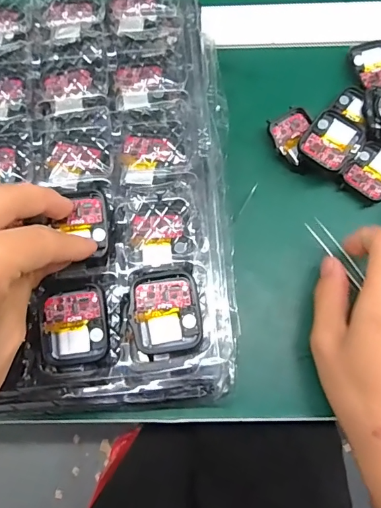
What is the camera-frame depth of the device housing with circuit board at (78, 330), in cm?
23.8
